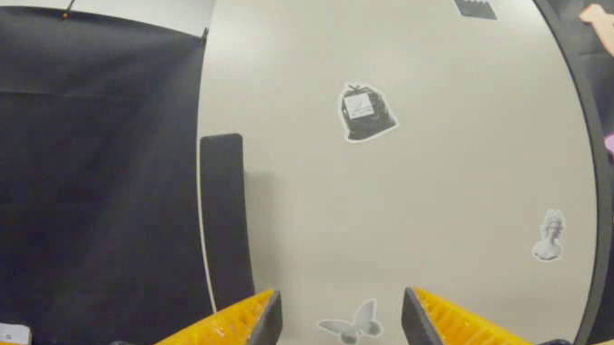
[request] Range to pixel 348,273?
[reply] about 20.2 cm
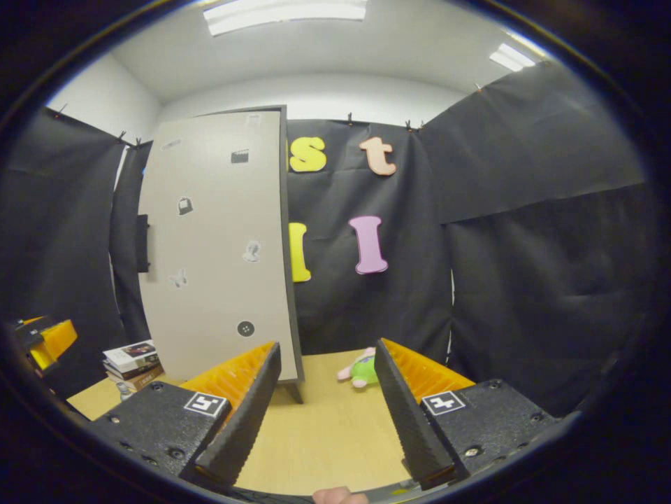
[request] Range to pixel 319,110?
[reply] about 110.6 cm
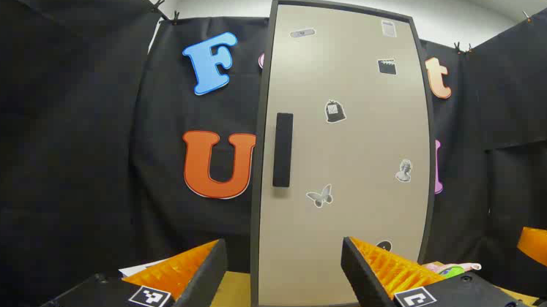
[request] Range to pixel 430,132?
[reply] about 41.5 cm
